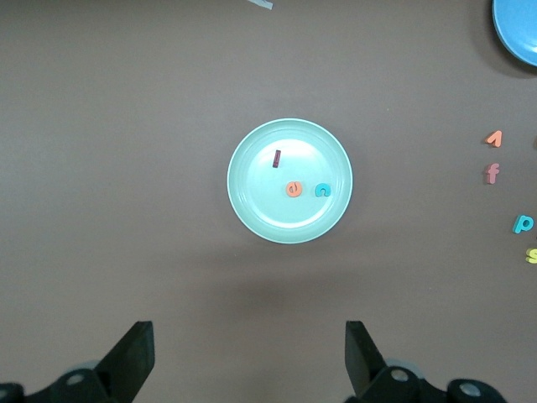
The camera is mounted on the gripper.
The green plate @ [314, 159] is positioned to the gripper's right.
In the tool frame, the green plate @ [314, 159]'s up/down displacement from the approach line is 10.3 cm up.
